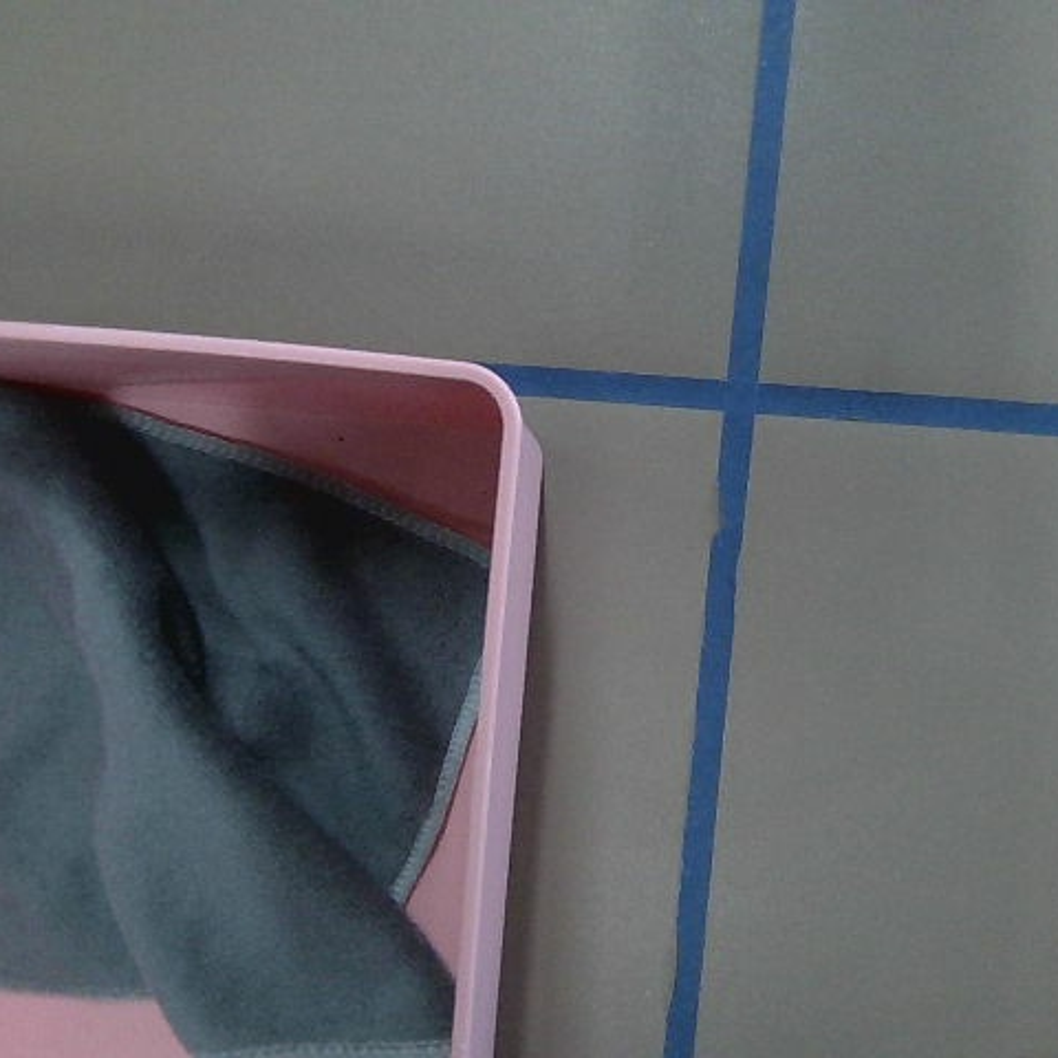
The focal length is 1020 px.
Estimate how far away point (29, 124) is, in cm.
35.4
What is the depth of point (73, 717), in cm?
35.6
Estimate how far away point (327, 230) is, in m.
0.347
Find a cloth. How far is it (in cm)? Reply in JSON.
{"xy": [223, 649], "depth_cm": 35.0}
